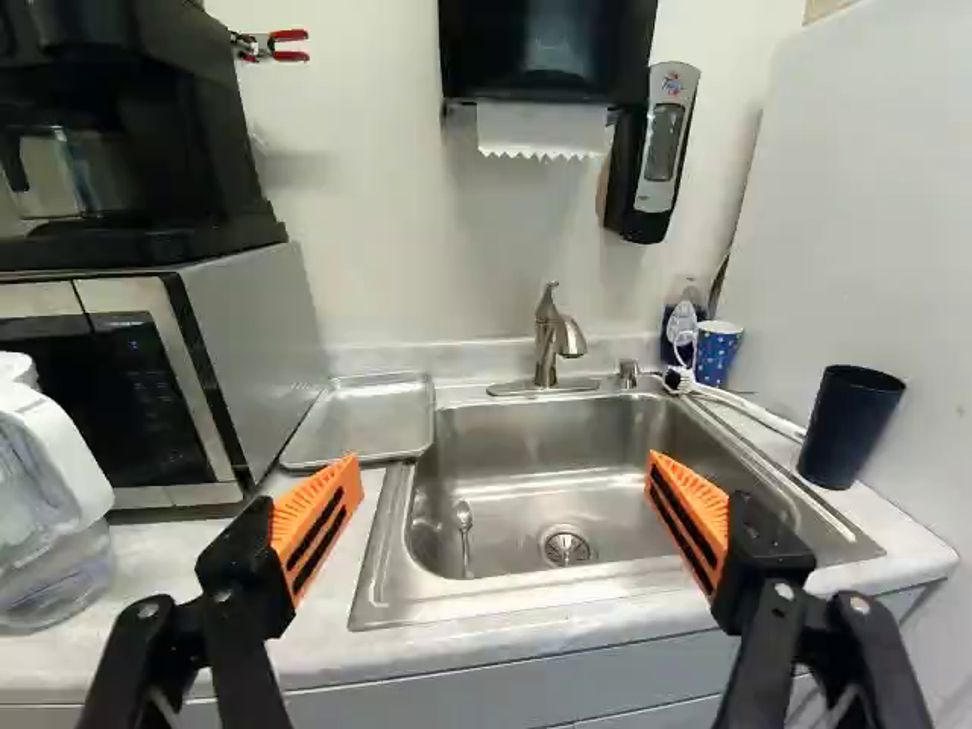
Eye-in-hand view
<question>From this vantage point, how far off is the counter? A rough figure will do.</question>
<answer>I'd say 17in.</answer>
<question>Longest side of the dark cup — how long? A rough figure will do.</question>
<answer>around 7in</answer>
